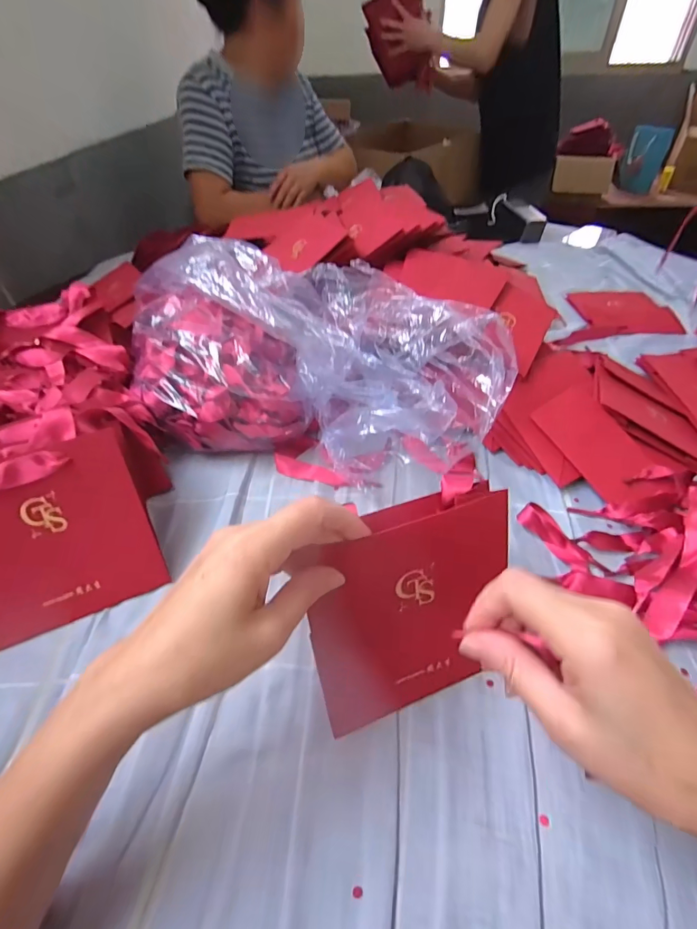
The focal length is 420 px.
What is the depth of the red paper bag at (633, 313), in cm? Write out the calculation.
Edge pixels: (566, 295), (685, 332)
Actual size ≈ 20.5 cm
Size in pixels = √((685 - 566)² + (332 - 295)²) = 125 px
Depth = focal length · actual size / size in pixels = 420 · 20.5 / 125 = 68.9 cm
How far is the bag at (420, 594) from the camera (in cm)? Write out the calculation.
Edge pixels: (505, 490), (334, 736)
Actual size ≈ 19.7 cm
Size in pixels = √((505 - 334)² + (736 - 490)²) = 300 px
Depth = focal length · actual size / size in pixels = 420 · 19.7 / 300 = 27.6 cm
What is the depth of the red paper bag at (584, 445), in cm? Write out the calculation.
Edge pixels: (554, 396), (639, 493)
Actual size ≈ 13.2 cm
Size in pixels = √((639 - 554)² + (493 - 396)²) = 129 px
Depth = focal length · actual size / size in pixels = 420 · 13.2 / 129 = 43.0 cm
